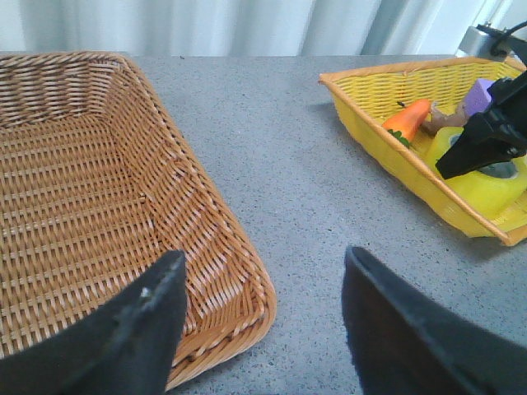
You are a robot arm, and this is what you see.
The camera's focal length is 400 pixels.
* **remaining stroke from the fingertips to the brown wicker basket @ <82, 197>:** 21.7 centimetres.
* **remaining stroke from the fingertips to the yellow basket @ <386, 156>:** 32.8 centimetres.
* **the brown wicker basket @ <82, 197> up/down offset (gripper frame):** Down 6.0 centimetres.
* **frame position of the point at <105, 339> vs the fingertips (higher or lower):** Lower.
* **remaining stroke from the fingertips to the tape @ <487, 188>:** 28.5 centimetres.
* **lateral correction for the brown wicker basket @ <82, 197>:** Left.
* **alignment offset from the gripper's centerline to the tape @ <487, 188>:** Right 23.0 centimetres; down 8.0 centimetres.
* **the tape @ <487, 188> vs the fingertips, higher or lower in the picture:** Higher.
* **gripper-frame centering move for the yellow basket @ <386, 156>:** Right 13.9 centimetres; down 5.9 centimetres.
